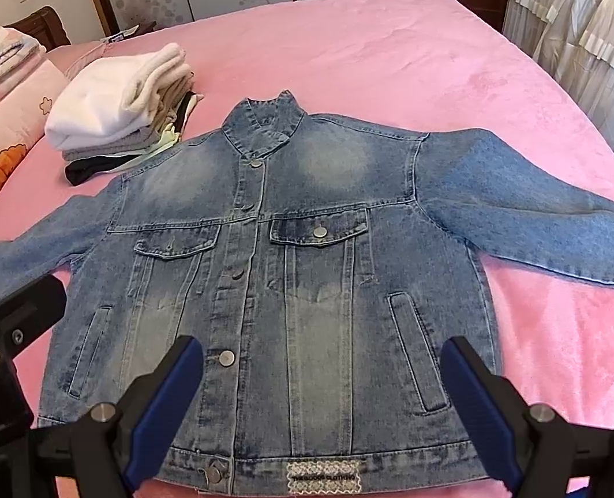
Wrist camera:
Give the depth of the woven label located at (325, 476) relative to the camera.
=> Looks like 26 centimeters.
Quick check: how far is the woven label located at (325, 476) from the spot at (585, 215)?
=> It comes to 44 centimeters.
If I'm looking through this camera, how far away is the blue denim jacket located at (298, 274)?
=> It's 40 centimeters away.
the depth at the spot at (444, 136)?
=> The depth is 50 centimeters.
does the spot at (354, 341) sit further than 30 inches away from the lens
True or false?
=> False.
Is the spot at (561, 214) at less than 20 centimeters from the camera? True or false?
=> False.
